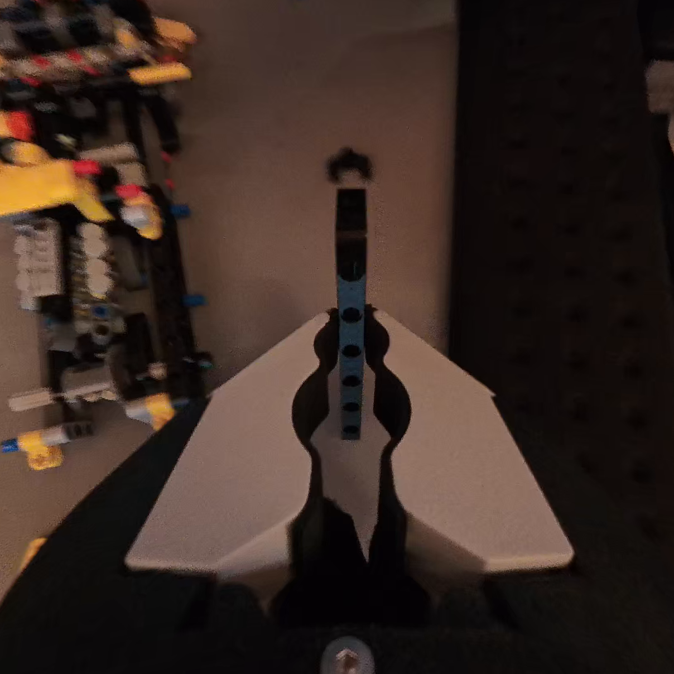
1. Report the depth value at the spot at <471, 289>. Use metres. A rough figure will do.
around 0.20 m
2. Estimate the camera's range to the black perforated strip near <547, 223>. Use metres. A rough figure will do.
around 0.21 m
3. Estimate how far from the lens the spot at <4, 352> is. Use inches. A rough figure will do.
around 8 in
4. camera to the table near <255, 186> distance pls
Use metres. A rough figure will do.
around 0.24 m
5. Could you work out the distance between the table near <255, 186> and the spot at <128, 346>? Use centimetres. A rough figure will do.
around 10 cm
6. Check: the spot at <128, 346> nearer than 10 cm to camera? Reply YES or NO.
NO
